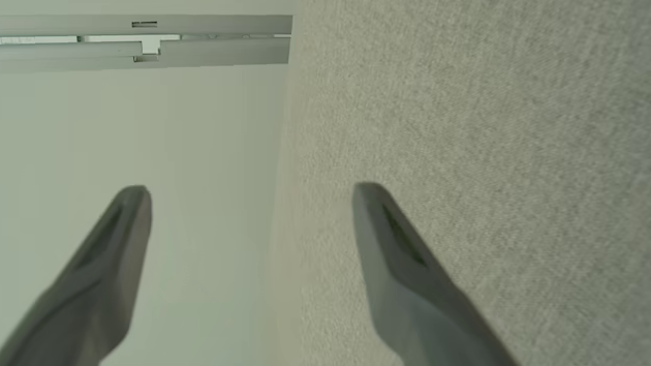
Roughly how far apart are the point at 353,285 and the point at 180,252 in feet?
2.277

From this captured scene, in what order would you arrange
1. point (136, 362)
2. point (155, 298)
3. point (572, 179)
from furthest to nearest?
point (136, 362) → point (155, 298) → point (572, 179)

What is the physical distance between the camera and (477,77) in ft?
0.590

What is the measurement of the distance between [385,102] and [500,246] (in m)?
0.088

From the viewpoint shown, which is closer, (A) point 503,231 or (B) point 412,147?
(A) point 503,231

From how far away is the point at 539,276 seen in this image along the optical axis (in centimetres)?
16.5

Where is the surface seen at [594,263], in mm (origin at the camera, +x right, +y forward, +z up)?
(69, 148, -21)

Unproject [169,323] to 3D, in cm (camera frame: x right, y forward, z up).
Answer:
(-31.8, 102.5, -29.0)

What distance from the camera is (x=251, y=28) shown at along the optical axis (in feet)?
2.357

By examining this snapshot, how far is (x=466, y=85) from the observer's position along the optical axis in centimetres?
18.6

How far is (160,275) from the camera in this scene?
3.086 feet

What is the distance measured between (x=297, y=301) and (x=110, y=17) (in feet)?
1.559

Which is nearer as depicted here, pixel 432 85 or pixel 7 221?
pixel 432 85

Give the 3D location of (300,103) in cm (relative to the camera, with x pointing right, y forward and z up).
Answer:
(-1.9, 37.9, 5.9)

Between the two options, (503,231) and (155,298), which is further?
(155,298)

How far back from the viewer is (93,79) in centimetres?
68.0

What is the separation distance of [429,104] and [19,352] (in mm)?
173

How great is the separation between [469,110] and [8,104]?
0.694m

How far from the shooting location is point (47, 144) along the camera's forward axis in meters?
0.713

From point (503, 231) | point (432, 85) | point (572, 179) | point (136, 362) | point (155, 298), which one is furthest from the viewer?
point (136, 362)

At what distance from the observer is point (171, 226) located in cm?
87.6

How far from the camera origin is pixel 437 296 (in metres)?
0.084

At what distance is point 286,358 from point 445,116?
336 millimetres
